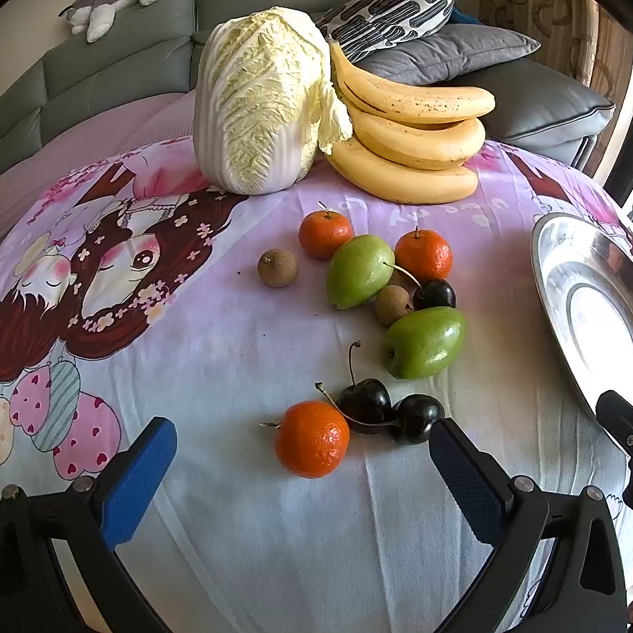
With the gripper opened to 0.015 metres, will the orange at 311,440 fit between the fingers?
No

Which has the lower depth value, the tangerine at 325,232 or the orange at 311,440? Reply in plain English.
It's the orange.

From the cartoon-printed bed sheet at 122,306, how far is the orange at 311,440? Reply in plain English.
Straight line: 0.180 metres.

